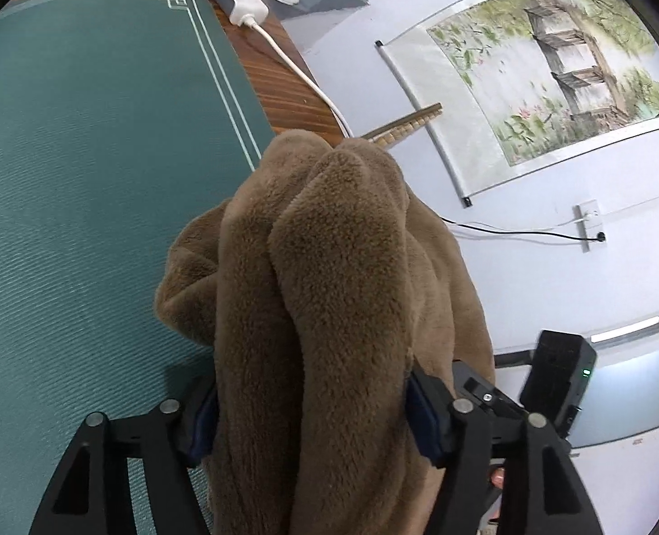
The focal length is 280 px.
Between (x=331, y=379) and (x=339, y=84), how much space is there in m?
1.346

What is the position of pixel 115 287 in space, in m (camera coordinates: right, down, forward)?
(-0.112, 0.009, 0.113)

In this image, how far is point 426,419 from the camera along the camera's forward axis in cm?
7.3

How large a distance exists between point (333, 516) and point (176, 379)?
10.6 cm

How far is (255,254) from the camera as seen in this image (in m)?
0.084

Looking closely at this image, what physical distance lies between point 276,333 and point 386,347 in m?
0.034

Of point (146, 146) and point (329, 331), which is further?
point (146, 146)

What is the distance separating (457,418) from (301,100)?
0.320 metres

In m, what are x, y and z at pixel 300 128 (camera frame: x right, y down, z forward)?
(-0.028, -0.143, 0.256)

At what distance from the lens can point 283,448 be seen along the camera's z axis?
0.077m

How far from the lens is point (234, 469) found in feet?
0.243

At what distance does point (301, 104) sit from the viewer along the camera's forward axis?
27.0 centimetres

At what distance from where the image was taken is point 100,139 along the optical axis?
117 millimetres

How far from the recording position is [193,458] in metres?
0.057

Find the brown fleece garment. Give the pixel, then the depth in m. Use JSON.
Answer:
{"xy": [321, 287], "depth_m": 0.079}

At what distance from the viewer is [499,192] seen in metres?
0.842

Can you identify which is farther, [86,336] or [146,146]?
[146,146]
